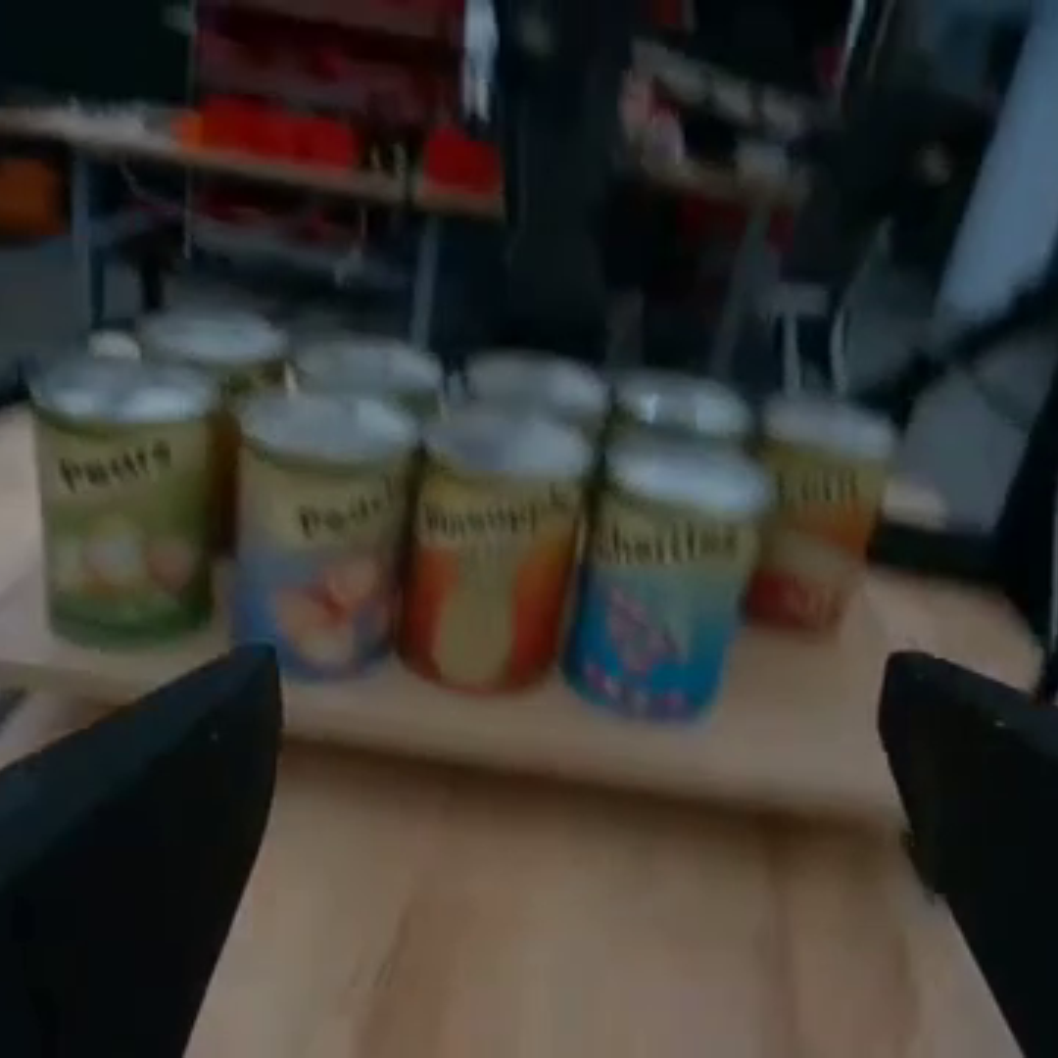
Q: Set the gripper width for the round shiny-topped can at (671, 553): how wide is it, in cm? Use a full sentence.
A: Edge to edge, the round shiny-topped can at (671, 553) spans 6.0 centimetres.
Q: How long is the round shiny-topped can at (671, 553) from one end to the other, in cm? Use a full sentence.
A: The length of the round shiny-topped can at (671, 553) is about 11.2 centimetres.
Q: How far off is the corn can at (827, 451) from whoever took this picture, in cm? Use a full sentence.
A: The estimated depth of the corn can at (827, 451) from the camera is 42.8 centimetres.
